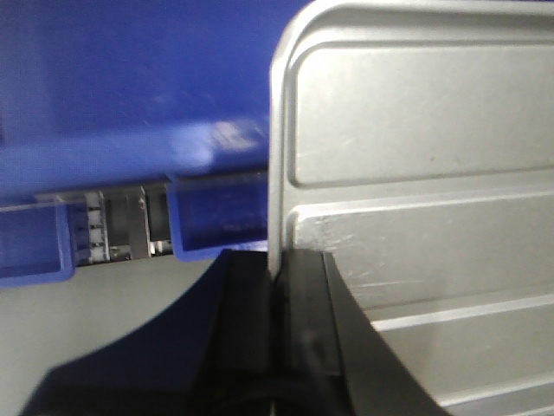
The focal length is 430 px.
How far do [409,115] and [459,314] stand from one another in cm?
7.7

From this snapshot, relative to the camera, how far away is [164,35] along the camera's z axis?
32.9cm

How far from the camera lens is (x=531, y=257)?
160 mm

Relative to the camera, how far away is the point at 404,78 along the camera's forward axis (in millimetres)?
129

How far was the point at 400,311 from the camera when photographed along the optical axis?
0.493ft

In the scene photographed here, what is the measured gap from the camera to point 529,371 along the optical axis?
0.571ft

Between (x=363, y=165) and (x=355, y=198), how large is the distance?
0.01 metres

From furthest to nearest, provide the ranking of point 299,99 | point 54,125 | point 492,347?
1. point 54,125
2. point 492,347
3. point 299,99

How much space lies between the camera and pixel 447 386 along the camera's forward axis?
16.7cm

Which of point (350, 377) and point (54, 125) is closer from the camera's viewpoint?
point (350, 377)

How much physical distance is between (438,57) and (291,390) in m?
0.10

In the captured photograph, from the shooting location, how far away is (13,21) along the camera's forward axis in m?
0.30

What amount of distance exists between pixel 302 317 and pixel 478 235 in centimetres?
9.4

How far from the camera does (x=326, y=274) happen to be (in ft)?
0.34

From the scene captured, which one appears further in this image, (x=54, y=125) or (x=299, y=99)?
(x=54, y=125)

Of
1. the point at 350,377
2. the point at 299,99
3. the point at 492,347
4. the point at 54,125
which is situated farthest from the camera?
the point at 54,125

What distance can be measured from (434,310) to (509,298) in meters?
0.03

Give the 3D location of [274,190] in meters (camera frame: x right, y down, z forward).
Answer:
(0.002, 0.000, 0.121)

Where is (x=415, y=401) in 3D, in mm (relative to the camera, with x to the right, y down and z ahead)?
(21, 30, 61)

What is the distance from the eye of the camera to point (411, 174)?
138mm

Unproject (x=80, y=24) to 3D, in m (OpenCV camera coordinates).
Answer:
(-0.138, -0.121, 0.318)

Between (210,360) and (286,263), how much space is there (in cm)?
4.4

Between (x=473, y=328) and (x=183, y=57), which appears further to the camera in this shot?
(x=183, y=57)
